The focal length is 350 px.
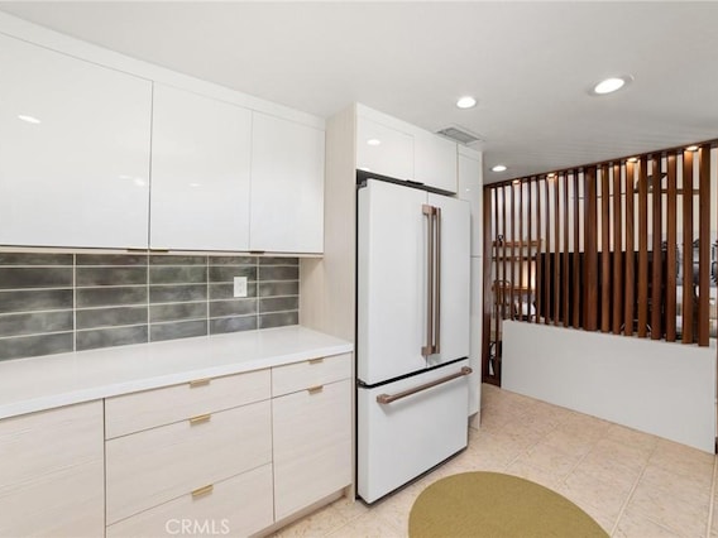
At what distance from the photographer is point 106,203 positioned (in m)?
1.64

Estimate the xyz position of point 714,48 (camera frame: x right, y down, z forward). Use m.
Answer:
(1.56, -0.97, 1.44)

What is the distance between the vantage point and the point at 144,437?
4.78 feet

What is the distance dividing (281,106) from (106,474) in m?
2.00

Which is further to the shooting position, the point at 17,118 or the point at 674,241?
the point at 674,241

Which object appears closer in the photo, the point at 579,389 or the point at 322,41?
the point at 322,41

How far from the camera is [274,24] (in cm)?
142

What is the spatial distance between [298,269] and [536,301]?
8.68 ft

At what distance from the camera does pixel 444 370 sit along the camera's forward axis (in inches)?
93.7

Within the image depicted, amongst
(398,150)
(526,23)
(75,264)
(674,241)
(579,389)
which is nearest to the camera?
(526,23)

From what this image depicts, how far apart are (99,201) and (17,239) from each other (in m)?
0.32

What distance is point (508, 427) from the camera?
9.75ft

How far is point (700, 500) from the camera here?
200cm

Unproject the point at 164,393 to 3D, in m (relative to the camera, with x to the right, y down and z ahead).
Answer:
(-0.81, 0.52, 1.50)

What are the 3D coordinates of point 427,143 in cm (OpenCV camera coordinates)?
(50, -89, 243)

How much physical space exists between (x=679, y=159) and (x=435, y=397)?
287 centimetres

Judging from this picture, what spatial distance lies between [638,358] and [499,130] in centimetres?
230

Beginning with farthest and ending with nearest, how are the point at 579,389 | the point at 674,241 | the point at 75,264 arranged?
the point at 579,389 → the point at 674,241 → the point at 75,264

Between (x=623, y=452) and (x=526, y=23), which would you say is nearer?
(x=526, y=23)

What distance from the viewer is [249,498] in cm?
171

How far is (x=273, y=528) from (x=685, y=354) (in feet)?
10.6

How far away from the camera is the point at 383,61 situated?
5.38 ft

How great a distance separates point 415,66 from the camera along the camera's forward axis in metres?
1.67
